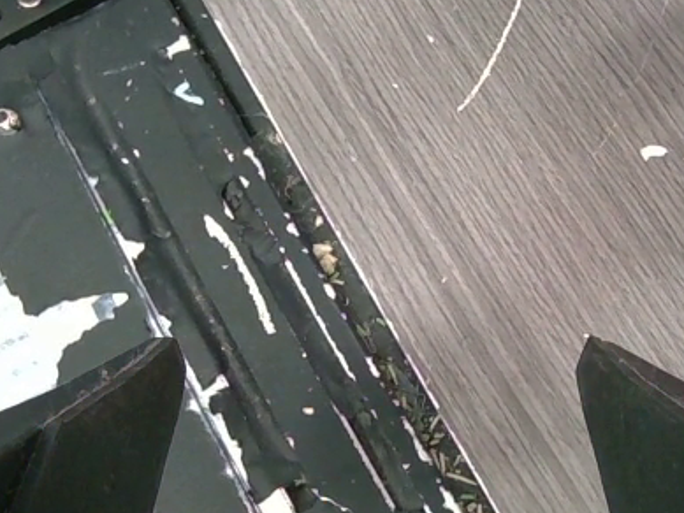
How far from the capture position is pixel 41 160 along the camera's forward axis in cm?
26.5

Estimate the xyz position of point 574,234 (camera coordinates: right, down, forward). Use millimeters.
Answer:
(83, -8, 242)

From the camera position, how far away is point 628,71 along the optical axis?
25.3 cm

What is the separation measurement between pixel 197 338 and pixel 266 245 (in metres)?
0.041

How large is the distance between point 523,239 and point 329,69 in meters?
0.098

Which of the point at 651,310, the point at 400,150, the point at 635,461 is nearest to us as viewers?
the point at 635,461

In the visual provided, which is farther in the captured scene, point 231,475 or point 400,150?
point 400,150

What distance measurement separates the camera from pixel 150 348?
140 mm

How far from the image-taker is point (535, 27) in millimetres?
260

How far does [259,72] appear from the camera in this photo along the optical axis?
0.268m

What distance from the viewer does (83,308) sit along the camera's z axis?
0.252m

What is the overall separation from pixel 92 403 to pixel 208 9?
0.206m

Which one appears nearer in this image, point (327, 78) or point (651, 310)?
point (651, 310)

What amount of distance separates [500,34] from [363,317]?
0.392 feet

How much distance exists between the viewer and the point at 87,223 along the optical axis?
0.848 feet

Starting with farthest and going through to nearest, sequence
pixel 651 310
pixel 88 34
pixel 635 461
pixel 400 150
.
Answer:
pixel 88 34 → pixel 400 150 → pixel 651 310 → pixel 635 461

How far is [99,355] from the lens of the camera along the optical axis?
0.810ft

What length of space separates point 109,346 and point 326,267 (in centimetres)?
8.1

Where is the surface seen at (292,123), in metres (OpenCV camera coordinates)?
(-0.018, -0.050, 0.262)

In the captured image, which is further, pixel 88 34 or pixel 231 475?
pixel 88 34

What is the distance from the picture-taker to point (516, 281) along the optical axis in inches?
9.48

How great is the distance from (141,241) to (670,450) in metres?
0.201

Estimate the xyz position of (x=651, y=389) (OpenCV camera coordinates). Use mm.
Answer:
(50, 22, 109)
